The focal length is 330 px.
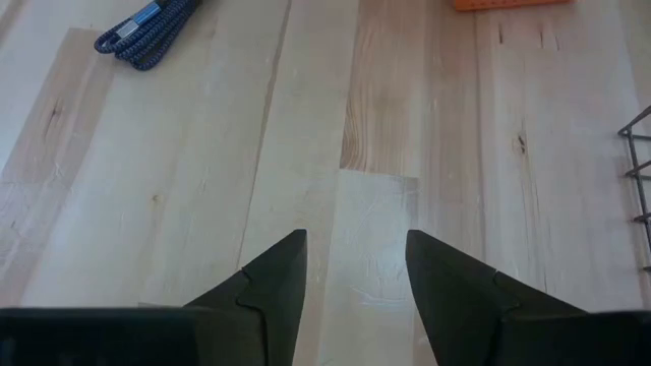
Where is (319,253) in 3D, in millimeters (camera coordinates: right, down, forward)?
(-4, 34, 165)

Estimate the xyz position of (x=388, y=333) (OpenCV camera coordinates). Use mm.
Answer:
(29, 69, 154)

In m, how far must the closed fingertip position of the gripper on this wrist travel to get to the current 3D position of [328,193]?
0.07

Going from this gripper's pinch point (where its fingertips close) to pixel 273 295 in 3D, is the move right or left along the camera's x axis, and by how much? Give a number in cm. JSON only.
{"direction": "left", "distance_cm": 2.1}

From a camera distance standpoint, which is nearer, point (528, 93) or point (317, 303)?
point (317, 303)

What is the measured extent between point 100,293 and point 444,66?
0.735ft

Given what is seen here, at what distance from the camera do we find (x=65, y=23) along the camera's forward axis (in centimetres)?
20.4

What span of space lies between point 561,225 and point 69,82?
0.942 feet

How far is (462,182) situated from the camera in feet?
0.59

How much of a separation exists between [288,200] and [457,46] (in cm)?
14.5

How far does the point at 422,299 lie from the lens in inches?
3.65

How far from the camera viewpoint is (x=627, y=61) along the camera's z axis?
20.8 centimetres

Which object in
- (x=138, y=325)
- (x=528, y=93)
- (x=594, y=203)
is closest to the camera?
(x=138, y=325)

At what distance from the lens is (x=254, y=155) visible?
0.593 ft

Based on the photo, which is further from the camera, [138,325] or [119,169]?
[119,169]

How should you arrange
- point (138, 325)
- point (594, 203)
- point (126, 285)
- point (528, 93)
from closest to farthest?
point (138, 325) < point (126, 285) < point (594, 203) < point (528, 93)

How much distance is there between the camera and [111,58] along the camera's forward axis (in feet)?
0.65

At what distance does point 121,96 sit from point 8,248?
0.312 ft

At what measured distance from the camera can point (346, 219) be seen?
17.1 centimetres

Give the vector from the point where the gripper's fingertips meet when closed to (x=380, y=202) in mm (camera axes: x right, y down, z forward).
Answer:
(18, -9, 65)

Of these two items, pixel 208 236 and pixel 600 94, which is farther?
pixel 600 94

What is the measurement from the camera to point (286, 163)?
0.18 m

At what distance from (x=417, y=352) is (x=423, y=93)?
141mm

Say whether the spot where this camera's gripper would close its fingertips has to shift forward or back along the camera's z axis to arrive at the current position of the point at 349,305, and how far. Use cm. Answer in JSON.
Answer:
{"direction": "forward", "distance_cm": 4.8}

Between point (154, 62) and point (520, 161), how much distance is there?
0.720 ft

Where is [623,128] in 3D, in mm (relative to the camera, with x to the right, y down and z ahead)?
(172, -33, 190)

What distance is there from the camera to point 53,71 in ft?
0.63
